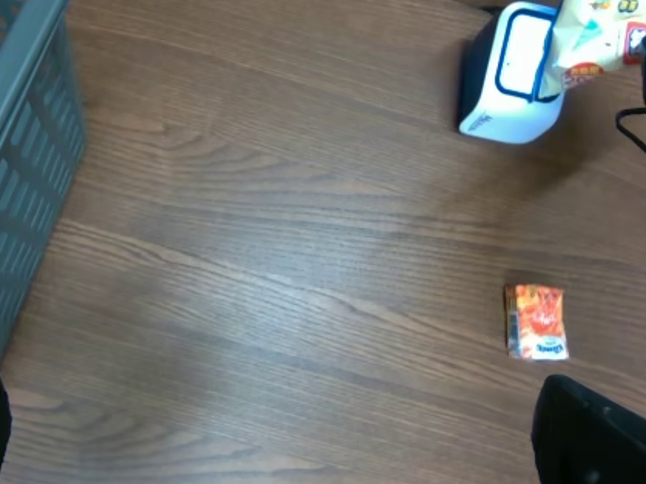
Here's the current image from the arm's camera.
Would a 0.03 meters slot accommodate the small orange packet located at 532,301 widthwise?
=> No
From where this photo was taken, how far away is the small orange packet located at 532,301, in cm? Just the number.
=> 51.1
